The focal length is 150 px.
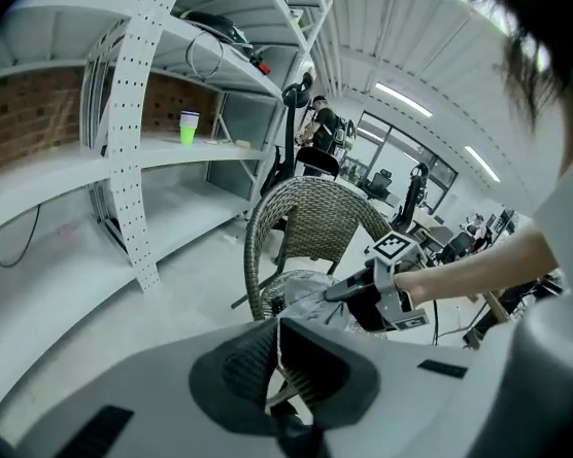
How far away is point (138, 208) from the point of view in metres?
0.398

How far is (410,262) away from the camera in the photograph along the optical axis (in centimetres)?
23.2

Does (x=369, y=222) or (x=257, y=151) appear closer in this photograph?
(x=369, y=222)

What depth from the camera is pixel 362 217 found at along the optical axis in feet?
1.721

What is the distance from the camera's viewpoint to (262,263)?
1.029 m

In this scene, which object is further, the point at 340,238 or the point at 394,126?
the point at 394,126

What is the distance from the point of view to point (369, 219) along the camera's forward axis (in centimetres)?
52.1

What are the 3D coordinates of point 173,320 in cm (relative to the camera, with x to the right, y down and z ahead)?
(-48.5, 39.0, 50.3)

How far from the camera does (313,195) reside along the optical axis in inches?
17.88

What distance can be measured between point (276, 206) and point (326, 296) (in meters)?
0.223

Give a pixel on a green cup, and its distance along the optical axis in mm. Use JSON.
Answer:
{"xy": [188, 130], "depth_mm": 523}

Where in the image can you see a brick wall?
(7,120)

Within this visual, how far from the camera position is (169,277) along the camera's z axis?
0.653 meters

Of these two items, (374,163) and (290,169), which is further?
(374,163)

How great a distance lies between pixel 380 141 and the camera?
394.6cm

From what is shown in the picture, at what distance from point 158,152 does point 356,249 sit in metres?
1.921

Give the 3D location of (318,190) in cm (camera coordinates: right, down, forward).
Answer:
(9.8, -11.5, 46.1)

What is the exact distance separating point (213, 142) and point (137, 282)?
2.784ft

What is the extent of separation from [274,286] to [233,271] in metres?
0.520
